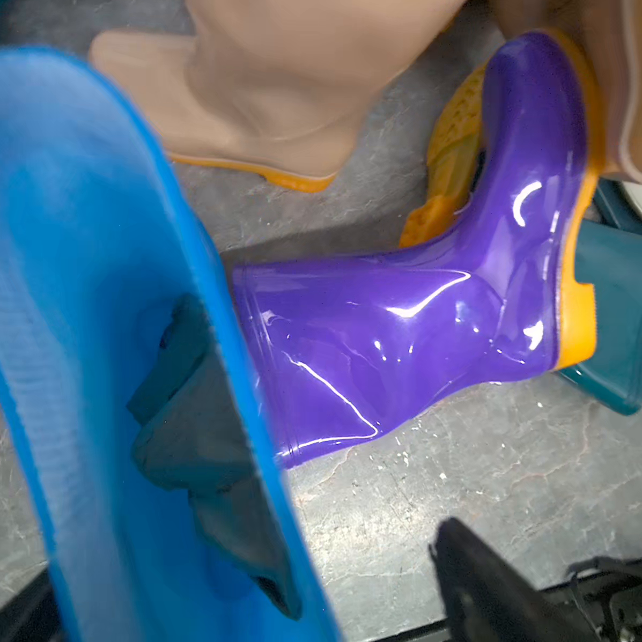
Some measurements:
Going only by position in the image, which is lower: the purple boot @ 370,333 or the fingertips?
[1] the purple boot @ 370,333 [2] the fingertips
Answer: [2]
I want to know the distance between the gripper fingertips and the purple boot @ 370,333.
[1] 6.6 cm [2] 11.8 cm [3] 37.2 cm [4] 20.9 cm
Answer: [4]
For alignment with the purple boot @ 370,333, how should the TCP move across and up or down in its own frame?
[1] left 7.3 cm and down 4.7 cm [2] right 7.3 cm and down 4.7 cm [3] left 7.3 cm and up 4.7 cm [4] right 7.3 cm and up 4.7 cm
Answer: [2]
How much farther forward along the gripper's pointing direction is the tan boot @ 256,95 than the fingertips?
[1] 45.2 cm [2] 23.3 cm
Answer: [2]
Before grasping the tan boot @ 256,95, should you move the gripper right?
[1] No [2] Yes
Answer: [1]
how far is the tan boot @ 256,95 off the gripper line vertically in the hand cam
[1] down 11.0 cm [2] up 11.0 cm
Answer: [2]
